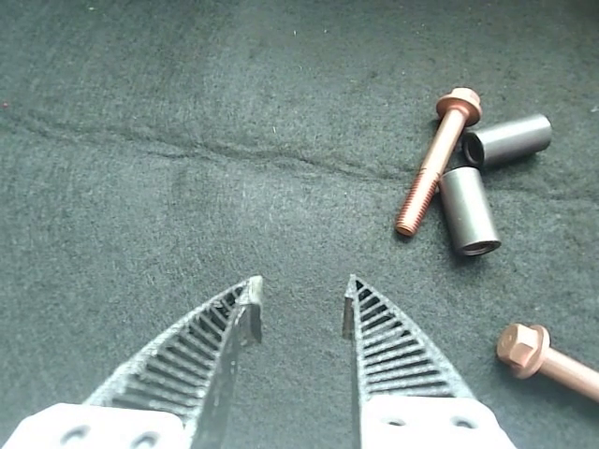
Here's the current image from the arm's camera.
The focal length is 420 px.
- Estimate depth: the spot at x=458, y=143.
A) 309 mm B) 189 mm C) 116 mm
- B) 189 mm
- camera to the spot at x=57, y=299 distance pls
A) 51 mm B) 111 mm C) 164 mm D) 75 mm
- C) 164 mm
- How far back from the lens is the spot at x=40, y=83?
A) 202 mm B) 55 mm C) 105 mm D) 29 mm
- A) 202 mm
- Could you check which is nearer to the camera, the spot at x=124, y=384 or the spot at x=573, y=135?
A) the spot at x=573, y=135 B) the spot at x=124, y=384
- B) the spot at x=124, y=384
